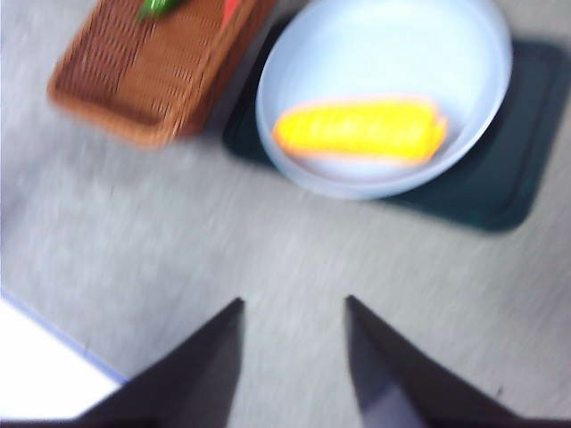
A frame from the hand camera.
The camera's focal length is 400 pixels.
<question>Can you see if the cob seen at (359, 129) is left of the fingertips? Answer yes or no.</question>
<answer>No</answer>
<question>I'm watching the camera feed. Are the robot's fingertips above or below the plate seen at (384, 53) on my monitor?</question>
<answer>Below</answer>
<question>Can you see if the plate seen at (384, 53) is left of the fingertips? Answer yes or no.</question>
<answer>No</answer>
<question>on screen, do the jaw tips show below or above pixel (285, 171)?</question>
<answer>Below</answer>
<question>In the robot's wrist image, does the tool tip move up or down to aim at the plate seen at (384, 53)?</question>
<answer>up</answer>
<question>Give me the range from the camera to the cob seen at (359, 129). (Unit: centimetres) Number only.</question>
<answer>29.6</answer>
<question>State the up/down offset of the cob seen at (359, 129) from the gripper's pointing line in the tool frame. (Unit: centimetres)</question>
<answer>2.2 up</answer>
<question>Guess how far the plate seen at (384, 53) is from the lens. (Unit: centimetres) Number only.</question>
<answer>35.5</answer>
